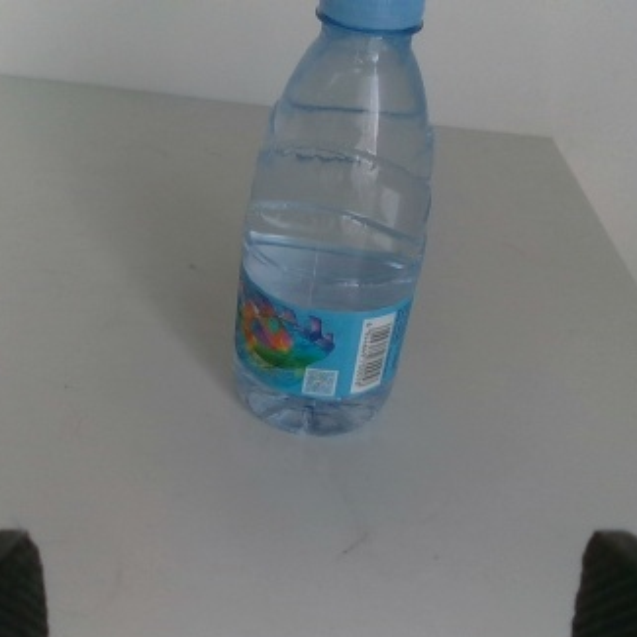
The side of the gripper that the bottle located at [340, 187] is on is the right.
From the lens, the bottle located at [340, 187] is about 11.2 inches away.
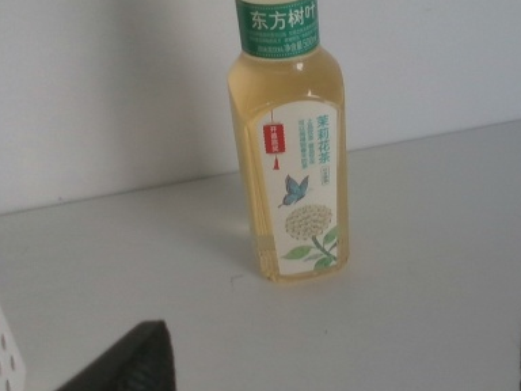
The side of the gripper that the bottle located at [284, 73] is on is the left.
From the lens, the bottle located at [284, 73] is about 12.4 inches away.
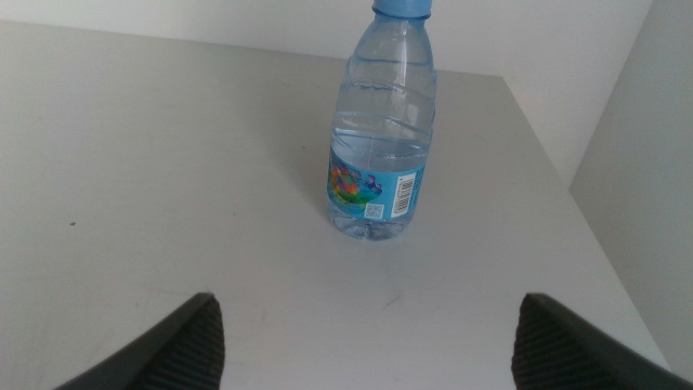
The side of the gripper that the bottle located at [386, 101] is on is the right.
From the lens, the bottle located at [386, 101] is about 11.2 inches away.
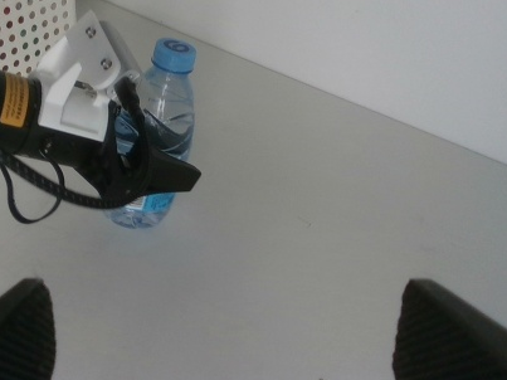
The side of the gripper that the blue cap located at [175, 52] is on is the left.
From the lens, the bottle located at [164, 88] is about 17.1 inches away.
